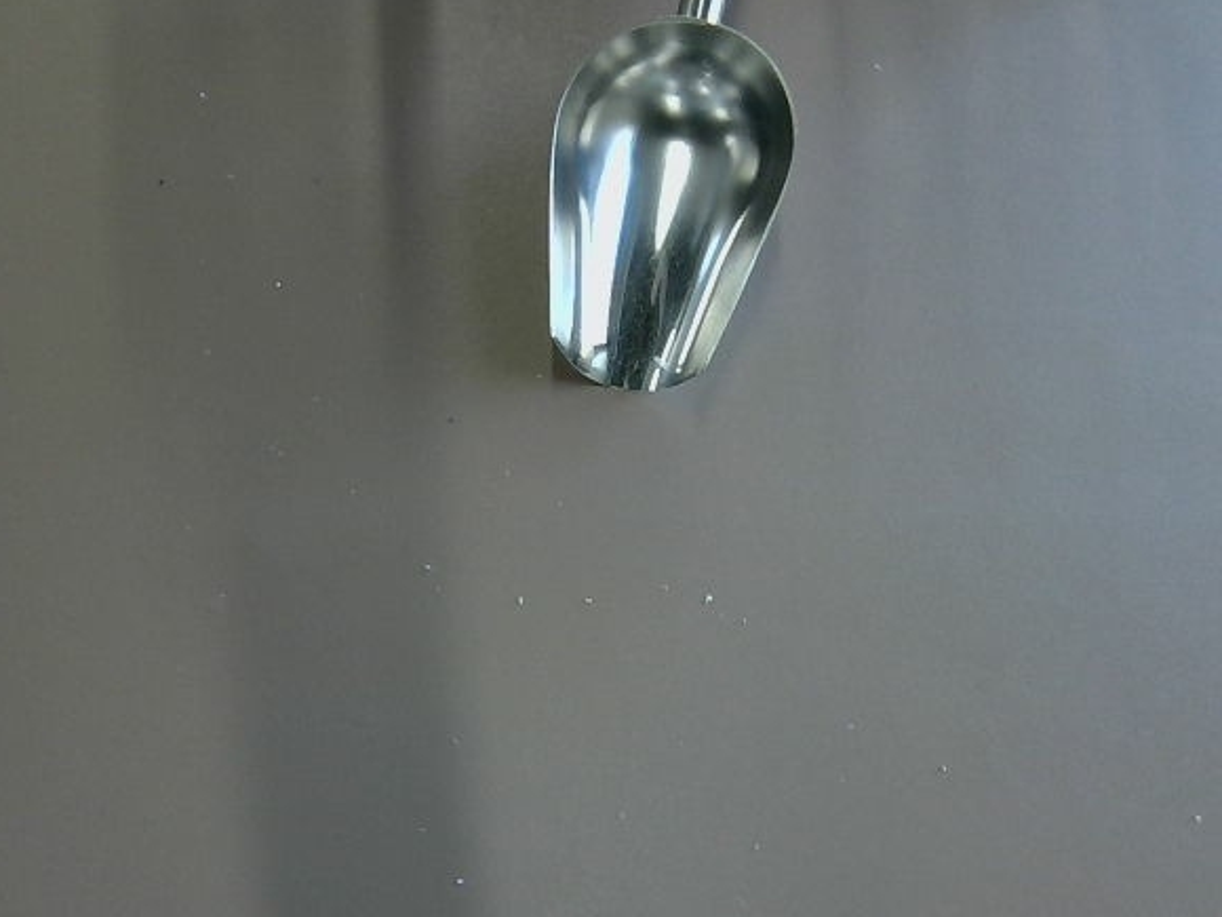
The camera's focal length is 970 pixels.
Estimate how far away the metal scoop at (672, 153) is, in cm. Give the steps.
True size ≈ 14.5 cm
Endpoints: (672, 17), (672, 384)
Size in the image = 384 - 17 = 367 px
Depth = focal length · true size / size in the image = 970 · 14.5 / 367 = 38.3 cm
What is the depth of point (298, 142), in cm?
43.0
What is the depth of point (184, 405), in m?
0.424
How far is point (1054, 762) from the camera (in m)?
0.409
